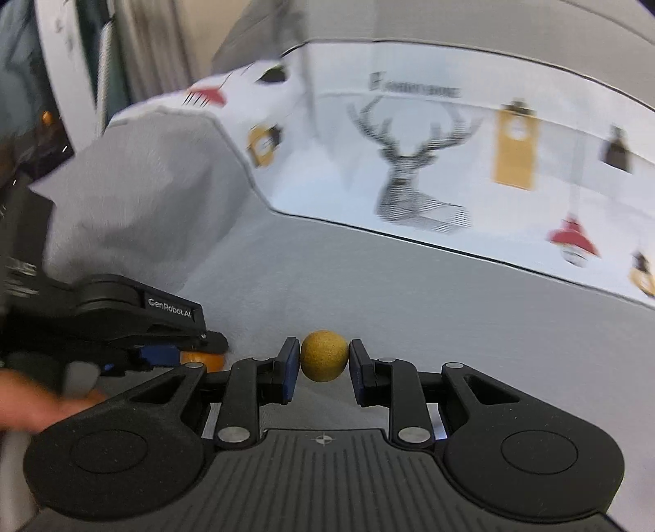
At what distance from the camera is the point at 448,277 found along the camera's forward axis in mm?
307

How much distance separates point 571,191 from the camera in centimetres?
30.7

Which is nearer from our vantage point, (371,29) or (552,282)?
(552,282)

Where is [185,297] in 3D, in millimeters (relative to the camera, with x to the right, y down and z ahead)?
(-154, 27, 317)

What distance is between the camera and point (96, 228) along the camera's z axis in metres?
0.218

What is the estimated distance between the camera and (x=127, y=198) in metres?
0.244

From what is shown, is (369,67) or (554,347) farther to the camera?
(369,67)

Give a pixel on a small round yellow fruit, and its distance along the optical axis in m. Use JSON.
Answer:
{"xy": [324, 355], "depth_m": 0.138}

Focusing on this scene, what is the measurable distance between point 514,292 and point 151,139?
0.419 metres

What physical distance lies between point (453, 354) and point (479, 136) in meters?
0.299

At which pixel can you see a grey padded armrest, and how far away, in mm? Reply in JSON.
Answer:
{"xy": [143, 197], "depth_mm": 259}

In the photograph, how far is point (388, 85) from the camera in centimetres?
38.4

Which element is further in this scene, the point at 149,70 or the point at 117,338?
the point at 149,70

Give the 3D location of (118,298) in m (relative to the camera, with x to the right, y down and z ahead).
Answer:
(-0.098, 0.012, 0.122)

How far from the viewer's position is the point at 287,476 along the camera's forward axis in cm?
4.4

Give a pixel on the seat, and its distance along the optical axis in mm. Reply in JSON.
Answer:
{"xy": [409, 307], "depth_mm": 286}

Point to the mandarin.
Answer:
(203, 361)

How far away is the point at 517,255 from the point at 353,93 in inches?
12.80

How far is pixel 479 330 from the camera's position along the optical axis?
25.8 cm

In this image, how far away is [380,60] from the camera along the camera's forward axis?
370 mm

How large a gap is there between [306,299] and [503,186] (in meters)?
0.295
